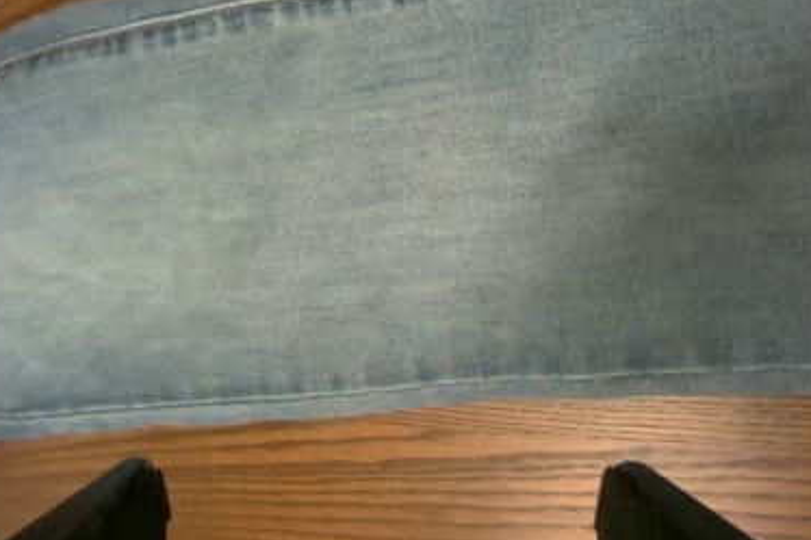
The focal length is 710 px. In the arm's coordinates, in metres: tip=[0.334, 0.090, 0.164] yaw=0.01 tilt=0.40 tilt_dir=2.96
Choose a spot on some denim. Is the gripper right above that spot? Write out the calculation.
Denim: at (619, 142)
Going straight down, the gripper lands at: (575, 181)
Error right in the picture ≈ 0.013 m
Error up in the picture ≈ 0.015 m
Picture right, in the arm's axes = (cos(yaw), sin(yaw)) = (cos(0.01), sin(0.01)) = (1.000, 0.010)
Picture up, in the arm's axes = (-sin(yaw), cos(yaw)) = (-0.010, 1.000)
Move = error right · picture right + error up · picture up = 0.013 · (1.000, 0.010) + 0.015 · (-0.010, 1.000) = (0.013, 0.015) m
Goal = tip + move = (0.334, 0.090) + (0.013, 0.015) = (0.347, 0.105) m
Distance to move = √(0.013² + 0.015²) = 0.01985 m
Lined up (within 0.02 m)? 0.01985 < 0.02, so yes
